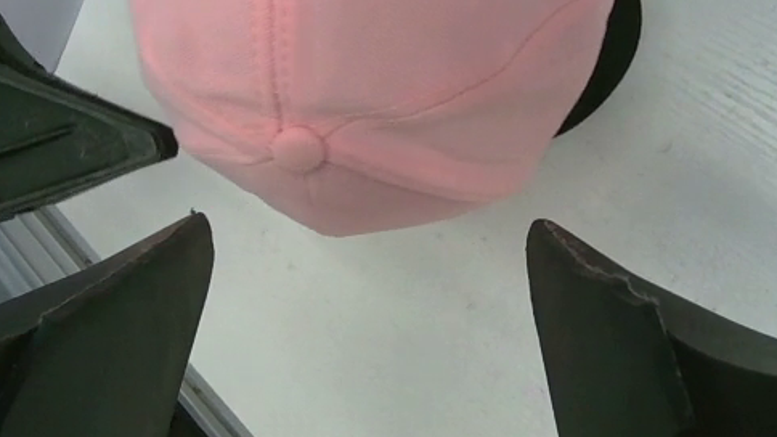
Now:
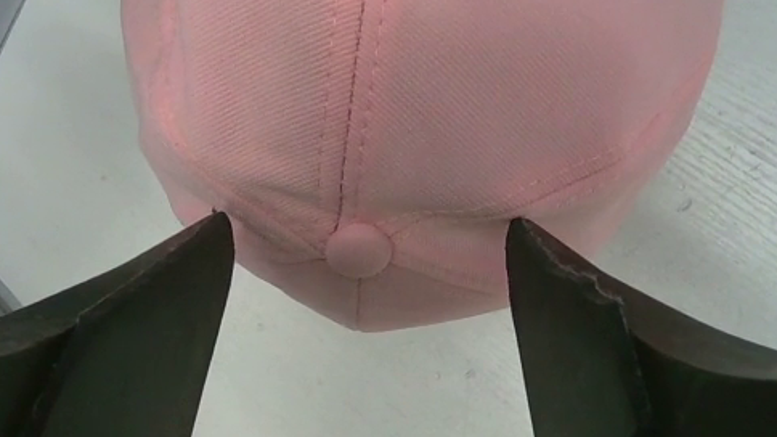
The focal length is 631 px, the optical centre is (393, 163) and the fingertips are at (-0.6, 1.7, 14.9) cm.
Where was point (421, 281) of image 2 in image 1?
[359, 180]
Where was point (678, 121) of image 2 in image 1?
[572, 32]
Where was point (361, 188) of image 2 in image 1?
[291, 96]
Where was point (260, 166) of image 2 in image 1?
[214, 81]
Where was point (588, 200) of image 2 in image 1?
[495, 100]
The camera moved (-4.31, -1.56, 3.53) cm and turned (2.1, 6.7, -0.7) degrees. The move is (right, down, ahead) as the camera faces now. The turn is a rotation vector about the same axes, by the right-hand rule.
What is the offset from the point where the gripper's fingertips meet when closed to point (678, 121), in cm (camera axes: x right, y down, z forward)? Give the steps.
In image 1: (572, 32)
Lens distortion: small
Corrected for the turn = (572, 32) rotated by (-2.1, -6.7, 0.7) degrees = (495, 61)
Shift in x = 495 − 678 = -183 px
Pixels from centre = 495 − 393 = 102 px
Depth = (focal length × move right − pixels from centre × move ahead) ÷ shift = (631 × (-4.31) − 102 × 3.53) ÷ (-183) = (-2719.61 − 360.06) ÷ (-183) = -3079.67 ÷ (-183) = 16.8 cm
Right of the camera = (x − centre x) × depth ÷ focal length = (678 − 393) × 16.8 ÷ 631 = 7.6 cm
Down from the camera = (y − centre y) × depth ÷ focal length = (121 − 163) × 16.8 ÷ 631 = -1.1 cm
Offset = (right, down, depth) − fingertips = (7.6, -1.1, 16.8) − (-0.6, 1.7, 14.9) = (8.2, -2.8, 1.9) cm
Between the fingers? no
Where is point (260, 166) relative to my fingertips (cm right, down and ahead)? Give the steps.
In image 1: (214, 81)
Lens distortion: small
Corrected for the turn = (214, 81) rotated by (-2.1, -6.7, 0.7) degrees = (133, 99)
Shift in x = 133 − 260 = -127 px
Pixels from centre = 133 − 393 = -260 px
Depth = (focal length × move right − pixels from centre × move ahead) ÷ shift = (631 × (-4.31) − (-260) × 3.53) ÷ (-127) = (-2719.61 − (-917.8)) ÷ (-127) = -1801.81 ÷ (-127) = 14.2 cm
Right of the camera = (x − centre x) × depth ÷ focal length = (260 − 393) × 14.2 ÷ 631 = -3.0 cm
Down from the camera = (y − centre y) × depth ÷ focal length = (166 − 163) × 14.2 ÷ 631 = 0.1 cm
Offset = (right, down, depth) − fingertips = (-3.0, 0.1, 14.2) − (-0.6, 1.7, 14.9) = (-2.4, -1.6, -0.7) cm
Between the fingers? maybe
